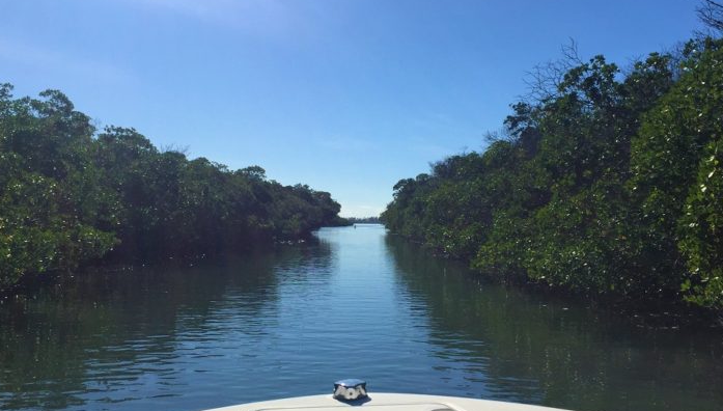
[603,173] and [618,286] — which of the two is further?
[603,173]

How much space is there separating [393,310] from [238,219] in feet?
133

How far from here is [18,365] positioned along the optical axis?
11967 mm

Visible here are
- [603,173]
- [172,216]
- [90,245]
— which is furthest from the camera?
[172,216]

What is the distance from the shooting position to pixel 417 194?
76.7 meters

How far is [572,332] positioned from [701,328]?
10.3 ft

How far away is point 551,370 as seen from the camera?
12156 mm

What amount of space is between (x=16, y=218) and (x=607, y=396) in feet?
63.6

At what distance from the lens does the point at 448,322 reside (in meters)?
17.9

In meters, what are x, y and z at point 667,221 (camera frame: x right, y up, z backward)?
(6.80, -0.36, -14.33)

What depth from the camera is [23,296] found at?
72.4 ft

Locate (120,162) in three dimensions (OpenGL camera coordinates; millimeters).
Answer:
(-16258, 2901, -42976)

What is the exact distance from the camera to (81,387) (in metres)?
10.4

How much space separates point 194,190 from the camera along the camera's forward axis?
47.1 m

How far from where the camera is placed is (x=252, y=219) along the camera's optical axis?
202ft

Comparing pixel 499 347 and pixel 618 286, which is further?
pixel 618 286

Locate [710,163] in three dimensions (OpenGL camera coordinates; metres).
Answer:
(5.29, 0.64, -9.83)

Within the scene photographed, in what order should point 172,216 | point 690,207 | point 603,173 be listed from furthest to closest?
1. point 172,216
2. point 603,173
3. point 690,207

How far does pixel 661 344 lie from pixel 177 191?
35.5 m

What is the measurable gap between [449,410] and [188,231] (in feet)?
142

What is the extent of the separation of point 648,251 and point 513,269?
382 inches

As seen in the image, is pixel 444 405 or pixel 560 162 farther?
pixel 560 162

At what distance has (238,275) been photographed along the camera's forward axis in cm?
3243
